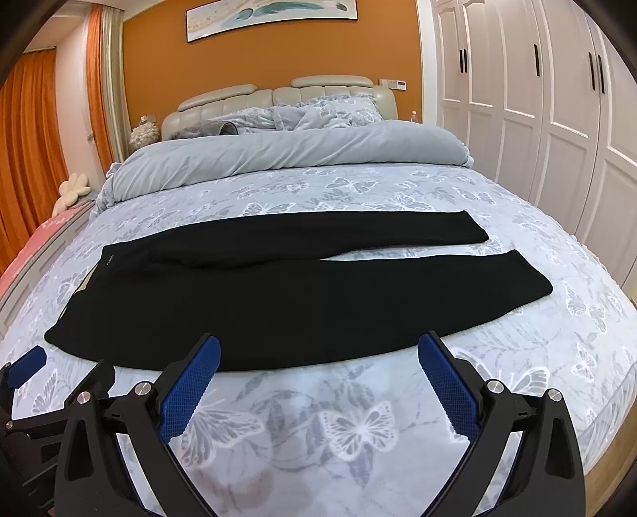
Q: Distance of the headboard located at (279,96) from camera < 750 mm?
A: no
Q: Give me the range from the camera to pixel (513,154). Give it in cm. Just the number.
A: 111.9
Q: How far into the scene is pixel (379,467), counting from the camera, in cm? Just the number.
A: 15.5
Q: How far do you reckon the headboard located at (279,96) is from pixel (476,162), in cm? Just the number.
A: 159.8
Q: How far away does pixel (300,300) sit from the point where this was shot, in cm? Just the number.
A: 31.4
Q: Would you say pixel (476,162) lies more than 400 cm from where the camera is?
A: no
